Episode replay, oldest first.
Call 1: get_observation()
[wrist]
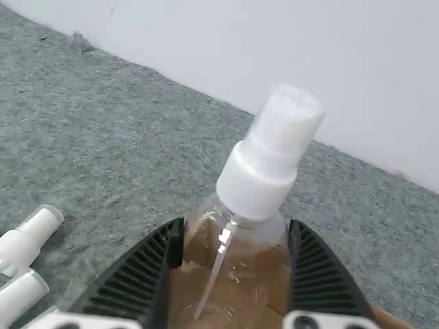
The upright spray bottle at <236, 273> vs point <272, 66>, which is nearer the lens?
The upright spray bottle at <236, 273>

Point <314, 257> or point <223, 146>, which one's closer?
Point <314, 257>

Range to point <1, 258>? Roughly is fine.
18 centimeters

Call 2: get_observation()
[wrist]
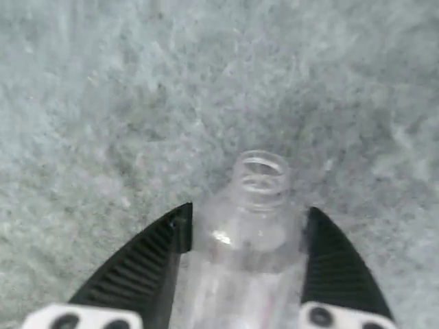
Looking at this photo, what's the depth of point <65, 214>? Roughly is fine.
14 centimeters

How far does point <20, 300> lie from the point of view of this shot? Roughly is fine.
17 centimeters

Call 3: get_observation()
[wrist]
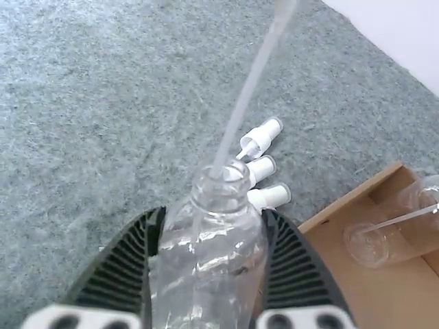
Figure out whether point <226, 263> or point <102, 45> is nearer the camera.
Point <226, 263>

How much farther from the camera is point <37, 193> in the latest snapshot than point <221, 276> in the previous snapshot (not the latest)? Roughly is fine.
11 centimeters

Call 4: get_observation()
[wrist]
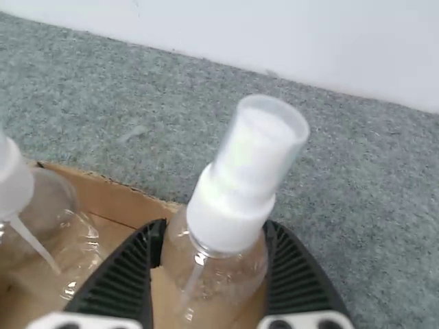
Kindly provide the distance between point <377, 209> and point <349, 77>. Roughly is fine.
15 centimeters

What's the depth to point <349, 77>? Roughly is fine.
34 centimeters

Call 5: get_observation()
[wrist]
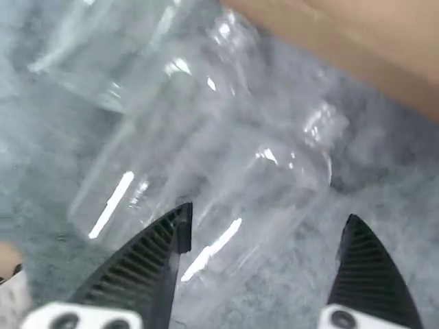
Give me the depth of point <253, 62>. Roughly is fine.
17 centimeters

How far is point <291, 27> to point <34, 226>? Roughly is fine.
18 centimeters

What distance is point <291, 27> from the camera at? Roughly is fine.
14 centimeters

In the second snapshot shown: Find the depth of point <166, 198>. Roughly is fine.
13 centimeters

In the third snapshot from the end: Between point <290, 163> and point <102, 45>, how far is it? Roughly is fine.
24 centimeters

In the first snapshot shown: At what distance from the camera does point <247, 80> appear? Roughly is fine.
37 centimeters

